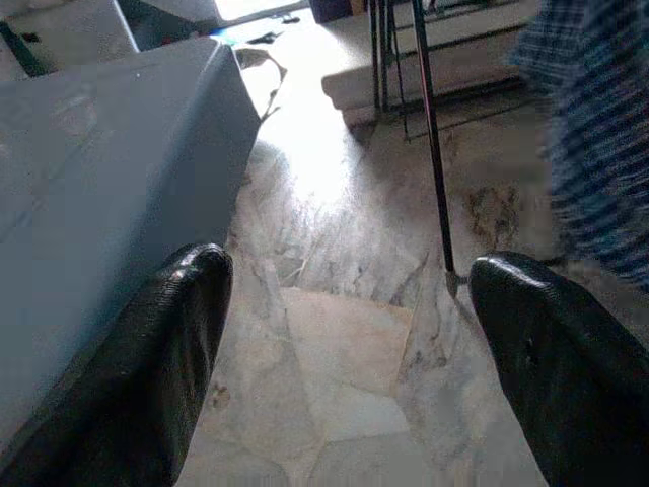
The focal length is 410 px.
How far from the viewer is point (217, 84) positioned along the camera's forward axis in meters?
0.165

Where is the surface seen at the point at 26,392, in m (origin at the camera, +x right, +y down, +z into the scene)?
(-0.056, 0.028, 0.076)

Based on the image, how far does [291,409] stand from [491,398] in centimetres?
37.1

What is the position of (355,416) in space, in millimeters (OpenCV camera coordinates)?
(57, 323, 761)

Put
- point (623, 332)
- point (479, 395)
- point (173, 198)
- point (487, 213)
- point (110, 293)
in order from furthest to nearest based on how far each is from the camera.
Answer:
1. point (487, 213)
2. point (479, 395)
3. point (173, 198)
4. point (110, 293)
5. point (623, 332)

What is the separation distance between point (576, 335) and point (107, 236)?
9.9cm

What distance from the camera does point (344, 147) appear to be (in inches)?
53.60

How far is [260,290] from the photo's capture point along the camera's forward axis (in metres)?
1.012

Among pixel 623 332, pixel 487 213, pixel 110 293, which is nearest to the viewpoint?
pixel 623 332

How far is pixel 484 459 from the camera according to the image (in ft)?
2.189

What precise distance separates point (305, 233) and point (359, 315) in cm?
30.8

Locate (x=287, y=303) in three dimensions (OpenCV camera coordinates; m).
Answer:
(-0.088, 0.143, 0.965)

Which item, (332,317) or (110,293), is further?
(332,317)

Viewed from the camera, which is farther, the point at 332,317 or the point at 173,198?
the point at 332,317

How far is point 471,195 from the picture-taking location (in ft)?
3.547

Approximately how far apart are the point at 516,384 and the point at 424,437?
0.717 metres

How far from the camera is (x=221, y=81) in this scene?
0.168 meters

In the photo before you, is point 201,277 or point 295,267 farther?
point 295,267

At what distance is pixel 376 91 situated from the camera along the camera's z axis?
131.1 cm

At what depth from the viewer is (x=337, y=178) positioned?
1259 millimetres

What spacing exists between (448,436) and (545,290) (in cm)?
72.9

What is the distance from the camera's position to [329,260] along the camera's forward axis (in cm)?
103.4

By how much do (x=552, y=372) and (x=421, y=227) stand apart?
997mm
